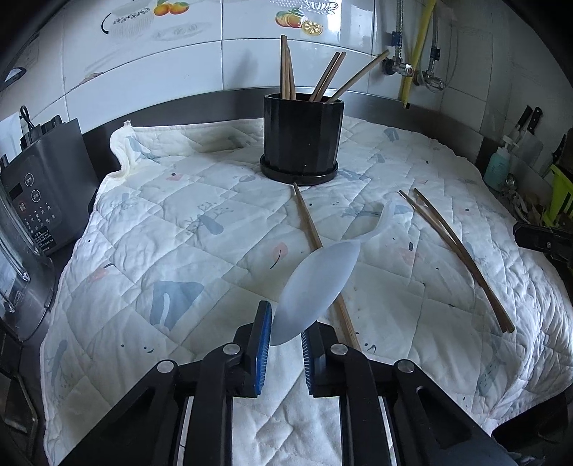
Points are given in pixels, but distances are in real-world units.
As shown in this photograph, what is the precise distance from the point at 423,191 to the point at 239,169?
27.9 cm

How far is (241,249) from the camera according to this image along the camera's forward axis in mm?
188

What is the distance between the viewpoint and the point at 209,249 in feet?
0.61

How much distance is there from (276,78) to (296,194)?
280mm

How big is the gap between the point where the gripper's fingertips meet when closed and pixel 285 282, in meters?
0.04

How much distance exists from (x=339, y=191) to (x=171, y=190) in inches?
8.63

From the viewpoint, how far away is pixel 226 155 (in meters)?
0.34

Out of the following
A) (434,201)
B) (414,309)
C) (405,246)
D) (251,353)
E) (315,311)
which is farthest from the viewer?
(434,201)

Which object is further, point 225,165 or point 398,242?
point 225,165

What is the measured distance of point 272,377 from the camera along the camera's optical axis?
0.379 ft

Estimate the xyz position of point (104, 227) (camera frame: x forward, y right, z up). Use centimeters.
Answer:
(20.6, -23.0, 2.8)

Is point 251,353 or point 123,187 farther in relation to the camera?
point 123,187

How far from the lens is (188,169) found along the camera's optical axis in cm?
29.9

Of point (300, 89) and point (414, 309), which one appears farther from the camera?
point (300, 89)

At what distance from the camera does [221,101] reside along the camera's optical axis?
312 mm

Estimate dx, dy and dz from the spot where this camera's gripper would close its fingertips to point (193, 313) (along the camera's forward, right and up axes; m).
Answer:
(0.012, -0.067, -0.011)

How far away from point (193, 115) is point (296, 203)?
0.26 metres

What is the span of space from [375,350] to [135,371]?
0.16 metres

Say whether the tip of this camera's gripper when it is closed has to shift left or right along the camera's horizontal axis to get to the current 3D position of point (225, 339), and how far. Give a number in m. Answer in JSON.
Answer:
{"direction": "left", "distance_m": 0.040}

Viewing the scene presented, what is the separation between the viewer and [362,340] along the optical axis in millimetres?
133

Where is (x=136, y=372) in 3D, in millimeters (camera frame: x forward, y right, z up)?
(105, -102, -83)

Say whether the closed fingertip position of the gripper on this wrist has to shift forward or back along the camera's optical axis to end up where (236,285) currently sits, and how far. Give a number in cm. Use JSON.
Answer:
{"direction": "forward", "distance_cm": 3.1}

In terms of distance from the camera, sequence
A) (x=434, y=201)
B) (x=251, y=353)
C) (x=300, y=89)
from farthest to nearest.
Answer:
(x=300, y=89)
(x=434, y=201)
(x=251, y=353)

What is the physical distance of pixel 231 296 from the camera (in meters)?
0.15

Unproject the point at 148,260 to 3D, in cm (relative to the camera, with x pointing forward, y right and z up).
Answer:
(17.3, -12.7, -1.0)

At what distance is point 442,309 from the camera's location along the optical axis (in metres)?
0.15

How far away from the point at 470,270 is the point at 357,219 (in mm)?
140
